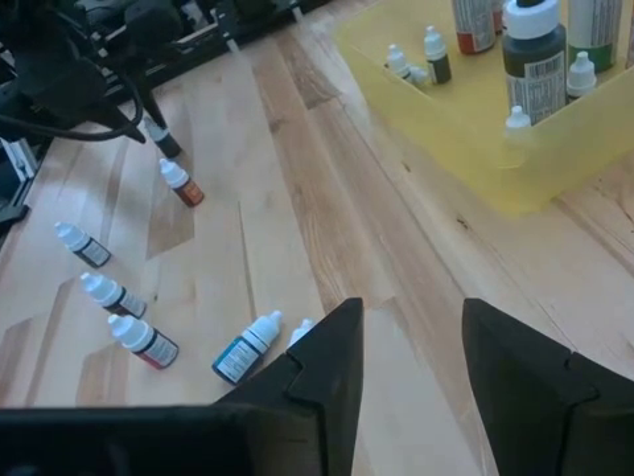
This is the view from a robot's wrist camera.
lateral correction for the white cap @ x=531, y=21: 77 mm to the right
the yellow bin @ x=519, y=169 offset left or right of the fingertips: 67 mm to the right
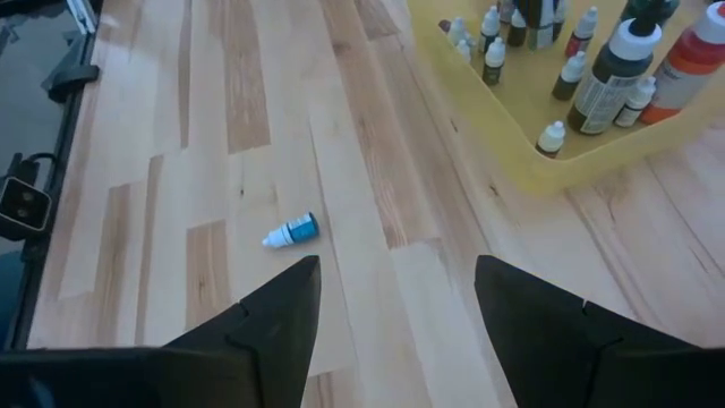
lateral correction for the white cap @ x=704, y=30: 228 mm to the right
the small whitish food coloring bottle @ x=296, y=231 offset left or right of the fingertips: 69 mm to the left
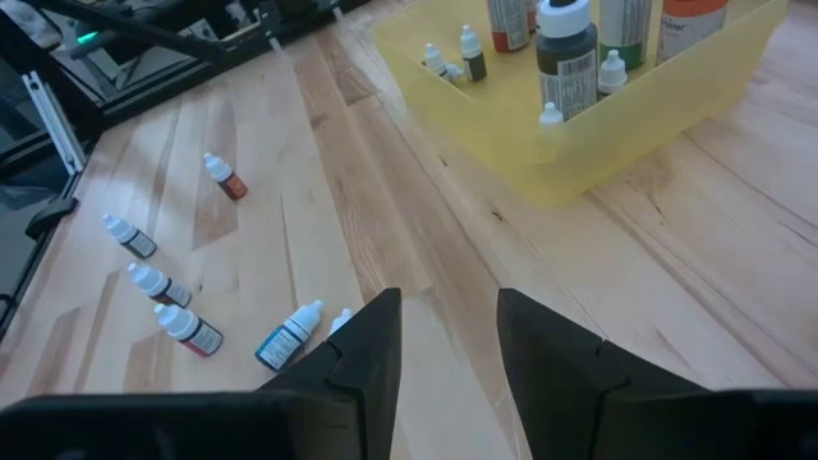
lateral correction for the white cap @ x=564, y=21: 77 mm to the right
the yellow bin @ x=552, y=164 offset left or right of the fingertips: 68 mm to the right
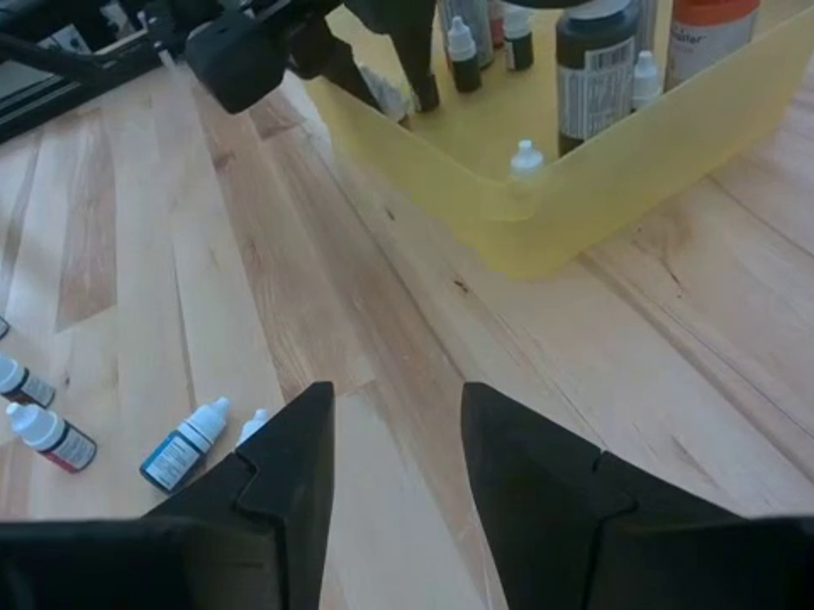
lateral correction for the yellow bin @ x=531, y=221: 66 mm to the right
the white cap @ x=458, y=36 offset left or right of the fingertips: 62 mm to the right
